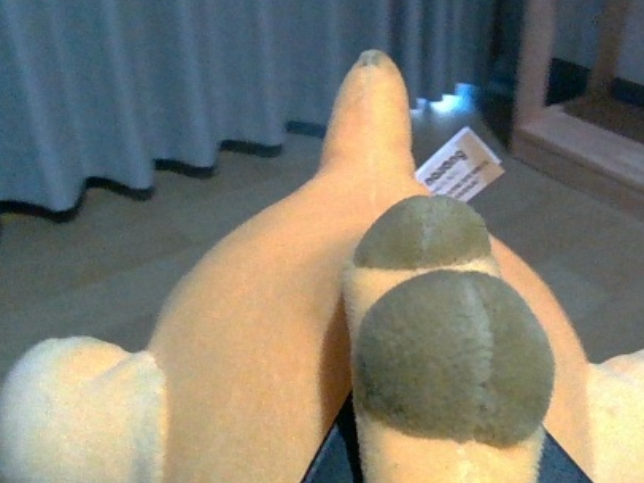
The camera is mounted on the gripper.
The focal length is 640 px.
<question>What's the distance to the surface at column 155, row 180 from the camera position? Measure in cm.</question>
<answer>Around 123.5 centimeters.</answer>
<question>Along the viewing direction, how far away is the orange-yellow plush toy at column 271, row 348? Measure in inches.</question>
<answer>Approximately 5.0 inches.</answer>
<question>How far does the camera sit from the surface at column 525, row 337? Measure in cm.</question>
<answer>Roughly 6.8 centimeters from the viewpoint.</answer>
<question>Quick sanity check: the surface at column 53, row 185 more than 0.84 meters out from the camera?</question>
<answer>Yes.</answer>
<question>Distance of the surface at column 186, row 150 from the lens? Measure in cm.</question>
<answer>Estimated at 121.8 centimeters.</answer>
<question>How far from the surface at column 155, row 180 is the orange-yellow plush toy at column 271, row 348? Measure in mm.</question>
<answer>1158 millimeters</answer>
